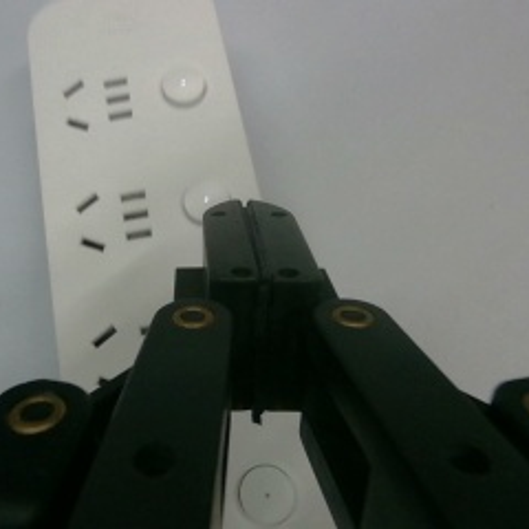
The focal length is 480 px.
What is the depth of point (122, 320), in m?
0.144
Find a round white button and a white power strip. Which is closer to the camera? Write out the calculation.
Round white button: pixel (267, 490), depth ≈ 13.0 cm
White power strip: pixel (142, 142), depth ≈ 16.0 cm
Depths: 13.0 < 16.0
Closer to the camera: round white button
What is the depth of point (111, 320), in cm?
14.4
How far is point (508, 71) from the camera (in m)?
0.197
